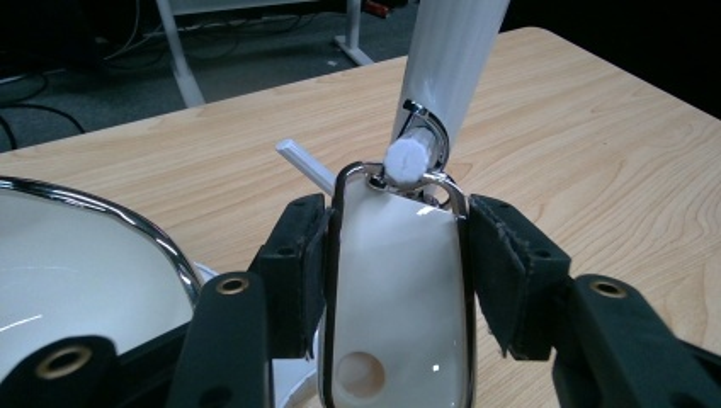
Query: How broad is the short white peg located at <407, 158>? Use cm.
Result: I'd estimate 1.3 centimetres.
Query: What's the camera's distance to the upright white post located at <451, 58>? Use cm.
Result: Estimated at 7.3 centimetres.
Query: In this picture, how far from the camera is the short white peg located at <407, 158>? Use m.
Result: 0.084 metres from the camera.
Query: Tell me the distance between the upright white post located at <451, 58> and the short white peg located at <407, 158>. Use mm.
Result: Around 23 millimetres.
